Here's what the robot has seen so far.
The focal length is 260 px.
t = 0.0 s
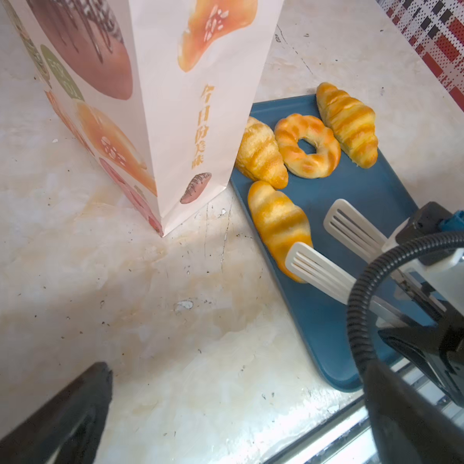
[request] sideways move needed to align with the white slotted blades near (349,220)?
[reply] Right: 5.3 in.
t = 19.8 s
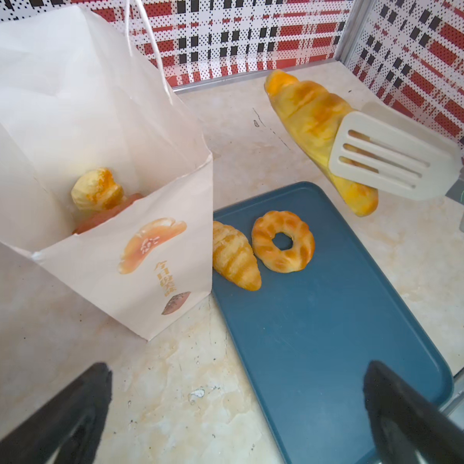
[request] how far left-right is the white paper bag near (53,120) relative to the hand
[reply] Left: 7.8 in.
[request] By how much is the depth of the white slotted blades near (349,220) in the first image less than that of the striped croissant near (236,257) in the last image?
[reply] 2.8 in.
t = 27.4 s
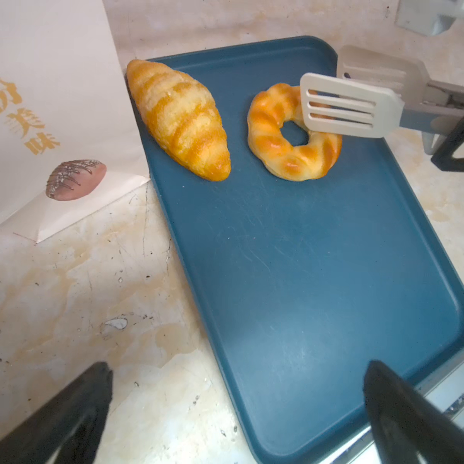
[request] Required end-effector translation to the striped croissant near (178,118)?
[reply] Left: 1.9 in; up: 2.6 in; forward: 7.1 in.
